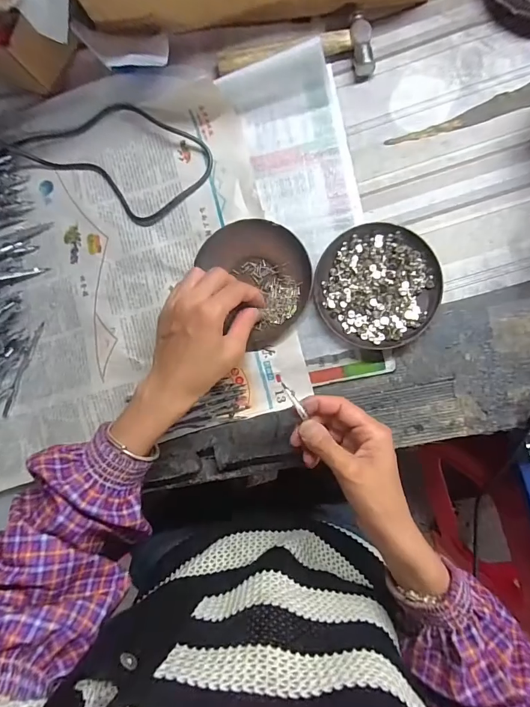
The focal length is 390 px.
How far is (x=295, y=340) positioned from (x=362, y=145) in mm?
208

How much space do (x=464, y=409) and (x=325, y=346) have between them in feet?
0.470

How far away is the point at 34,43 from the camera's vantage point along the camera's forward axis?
0.385 meters

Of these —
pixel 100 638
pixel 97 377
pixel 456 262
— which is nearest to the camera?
pixel 100 638

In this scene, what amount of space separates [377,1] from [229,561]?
1.924ft

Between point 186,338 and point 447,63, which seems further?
point 447,63

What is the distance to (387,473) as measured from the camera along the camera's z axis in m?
0.308

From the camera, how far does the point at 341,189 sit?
38.4 centimetres

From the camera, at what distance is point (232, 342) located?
0.348m

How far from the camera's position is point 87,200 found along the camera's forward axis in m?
0.429

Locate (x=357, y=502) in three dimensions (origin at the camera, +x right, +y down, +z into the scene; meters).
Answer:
(0.071, 0.113, 0.298)

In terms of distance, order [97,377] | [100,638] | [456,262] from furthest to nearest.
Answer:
[97,377]
[456,262]
[100,638]

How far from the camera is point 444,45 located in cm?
37.4

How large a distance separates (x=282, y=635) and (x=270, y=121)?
46.4cm

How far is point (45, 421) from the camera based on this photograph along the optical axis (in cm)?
42.4

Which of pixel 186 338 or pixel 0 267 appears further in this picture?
pixel 0 267

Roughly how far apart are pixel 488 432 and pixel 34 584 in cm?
39.4

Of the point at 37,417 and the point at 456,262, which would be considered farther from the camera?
the point at 37,417

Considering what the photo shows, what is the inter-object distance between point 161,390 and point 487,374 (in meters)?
0.295

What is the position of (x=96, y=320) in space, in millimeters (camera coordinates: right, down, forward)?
(-177, -35, 419)

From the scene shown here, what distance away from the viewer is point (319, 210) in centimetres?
38.6

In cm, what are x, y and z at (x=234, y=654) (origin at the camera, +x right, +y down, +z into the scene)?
(-2.2, 21.5, 28.5)

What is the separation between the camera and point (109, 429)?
34.1 centimetres
